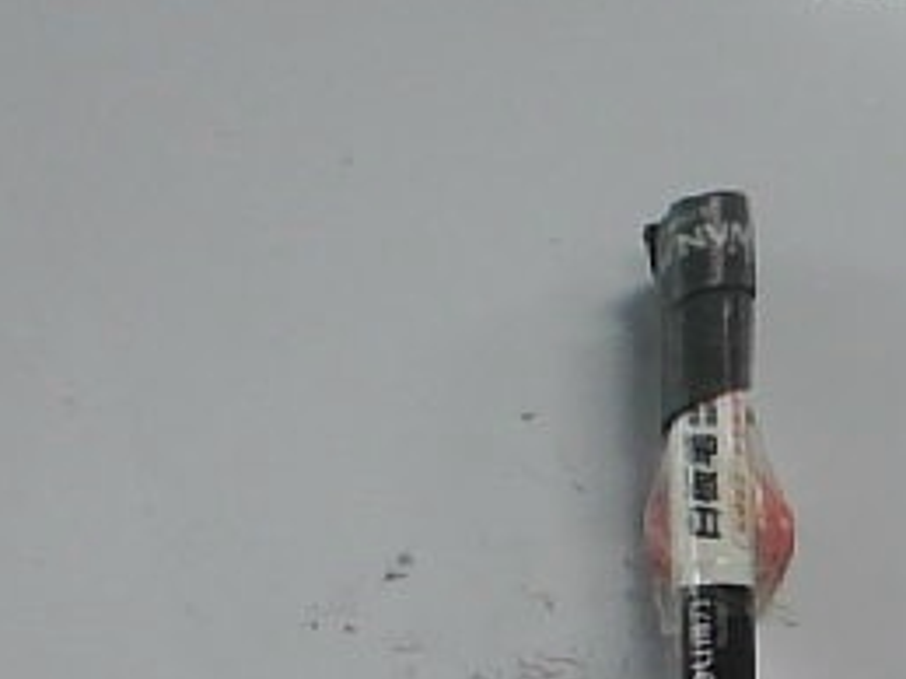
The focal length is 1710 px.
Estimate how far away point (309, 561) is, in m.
0.35
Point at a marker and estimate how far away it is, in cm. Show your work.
Location: (718, 516)
Opposite edges: (647, 546), (793, 527)
Span in pixels = sqrt((793 - 647)**2 + (546 - 527)**2) = 147 px
Physical span ~ 2.9 cm
Depth = focal length * physical span / span in pixels = 1710 * 2.9 / 147 = 33.7 cm
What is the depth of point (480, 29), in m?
0.37
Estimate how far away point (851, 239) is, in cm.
36.4
